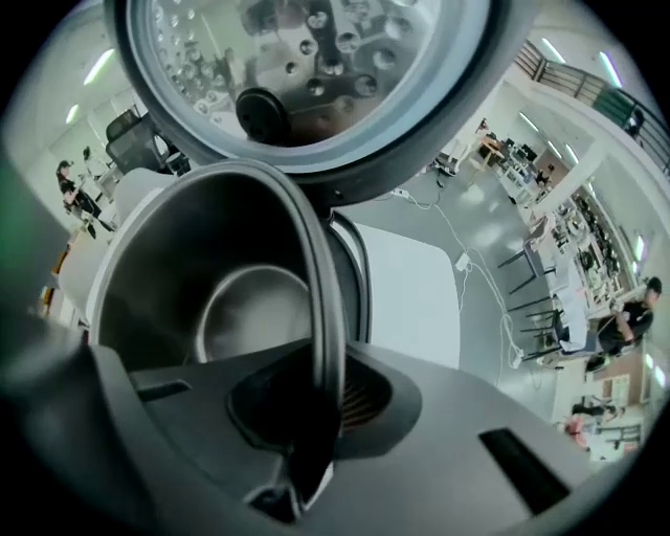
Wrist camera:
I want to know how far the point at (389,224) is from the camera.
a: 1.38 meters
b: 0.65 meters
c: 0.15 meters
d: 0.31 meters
a
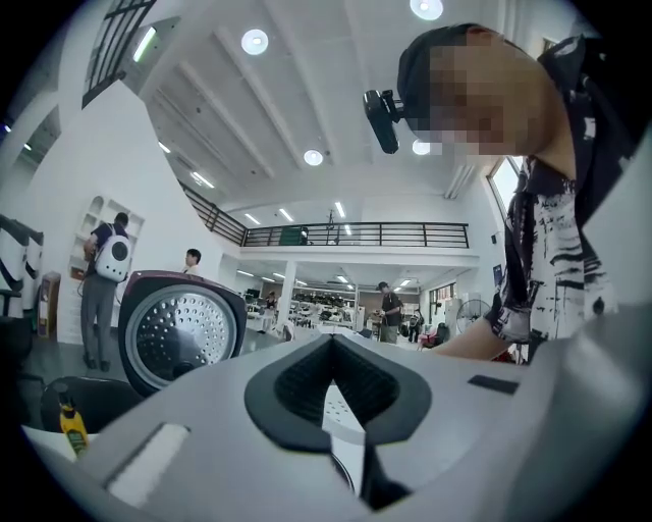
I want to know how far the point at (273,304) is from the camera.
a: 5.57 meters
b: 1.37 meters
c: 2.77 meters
a
